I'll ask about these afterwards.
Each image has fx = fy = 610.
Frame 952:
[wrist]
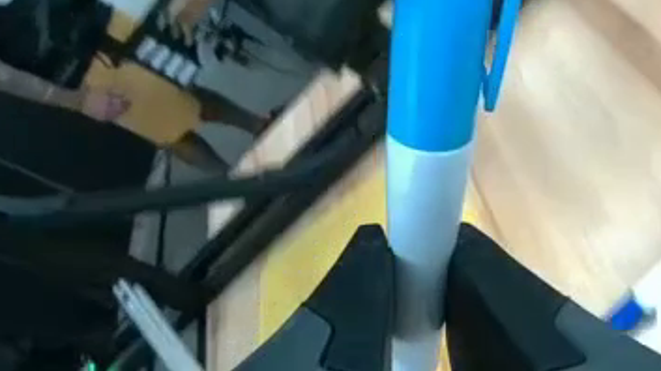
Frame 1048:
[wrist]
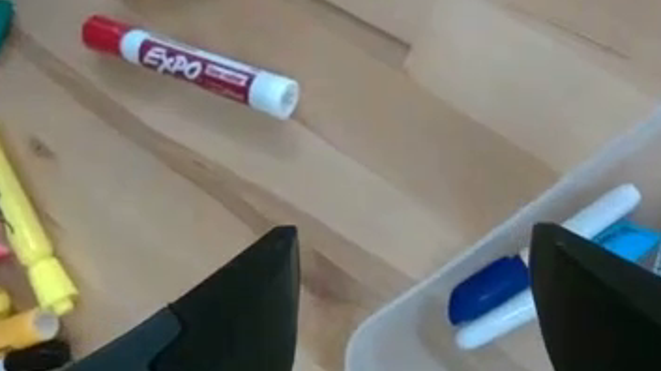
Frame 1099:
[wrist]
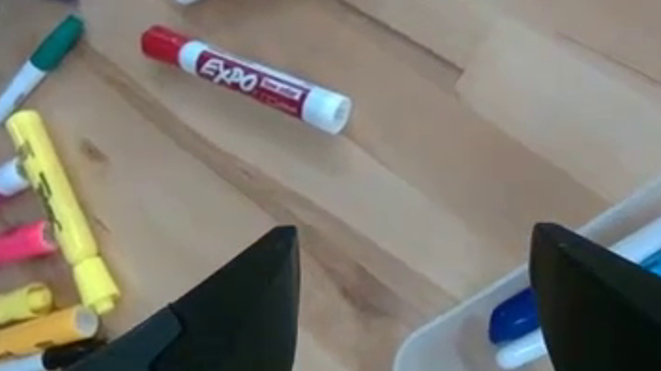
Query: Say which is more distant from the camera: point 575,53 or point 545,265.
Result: point 575,53
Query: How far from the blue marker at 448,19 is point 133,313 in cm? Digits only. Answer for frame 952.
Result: 66.6
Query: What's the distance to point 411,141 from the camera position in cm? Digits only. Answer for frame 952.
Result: 8.4
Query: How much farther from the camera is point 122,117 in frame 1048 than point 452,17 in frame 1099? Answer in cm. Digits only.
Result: 4.5
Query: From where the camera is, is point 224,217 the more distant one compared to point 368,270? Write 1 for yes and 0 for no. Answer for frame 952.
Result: 1
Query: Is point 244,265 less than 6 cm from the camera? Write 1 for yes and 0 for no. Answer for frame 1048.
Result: 0
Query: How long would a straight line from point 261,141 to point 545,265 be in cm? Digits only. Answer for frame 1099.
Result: 22.5
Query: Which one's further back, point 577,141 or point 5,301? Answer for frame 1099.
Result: point 5,301
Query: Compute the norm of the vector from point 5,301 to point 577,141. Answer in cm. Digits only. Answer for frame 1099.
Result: 31.1
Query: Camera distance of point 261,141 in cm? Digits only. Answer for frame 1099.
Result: 30.9
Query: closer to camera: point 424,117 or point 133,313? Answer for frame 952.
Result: point 424,117
